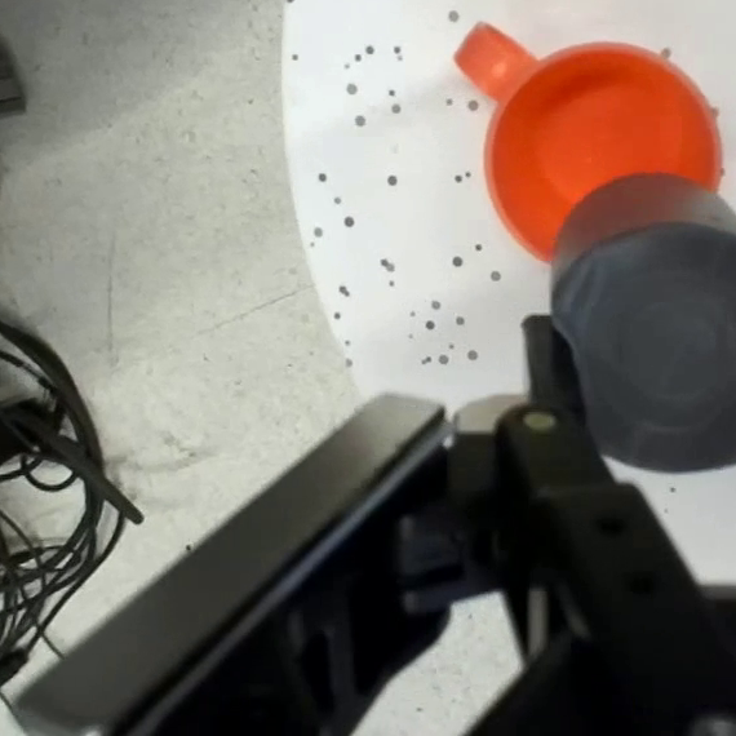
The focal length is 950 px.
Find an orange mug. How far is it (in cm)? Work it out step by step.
Position in the image: (603, 118)
Edge pixels: (485, 153), (681, 71)
Size in pixels = √((681 - 485)² + (153 - 71)²) = 212 px
Real size ≈ 5.4 cm
Depth = focal length × real size / size in pixels = 950 × 5.4 / 212 = 24.2 cm
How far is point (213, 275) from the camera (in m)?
0.909
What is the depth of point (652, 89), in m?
0.247
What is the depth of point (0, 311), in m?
0.958
